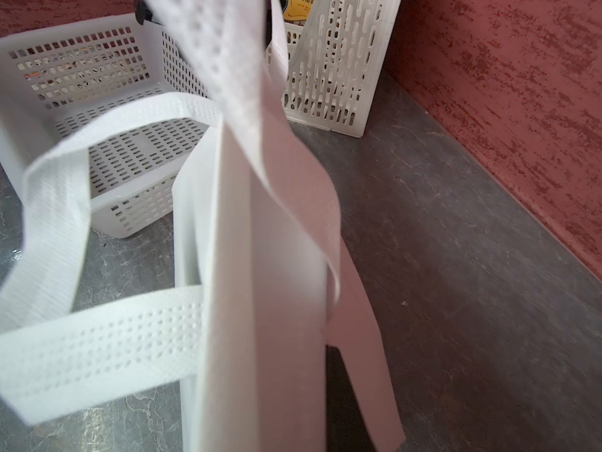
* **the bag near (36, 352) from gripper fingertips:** 7.8 cm
